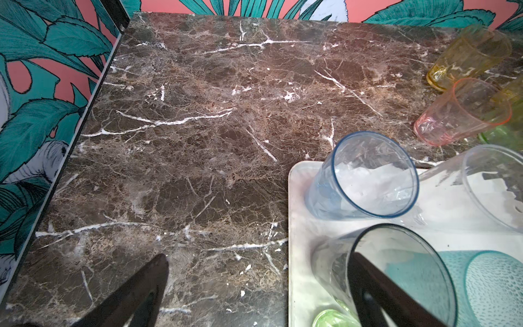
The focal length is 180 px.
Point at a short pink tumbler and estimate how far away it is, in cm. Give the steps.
Location: (464, 121)
Endpoints: (450, 89), (469, 136)
Apparent size = sqrt((469 - 450)^2 + (136 - 89)^2) = 51 px
Physical size ≈ 7.8 cm
Distance from the camera = focal length * physical size / apparent size = 180 * 7.8 / 51 = 27.5 cm
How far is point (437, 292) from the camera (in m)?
0.149
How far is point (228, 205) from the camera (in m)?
0.303
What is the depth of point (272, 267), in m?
0.271
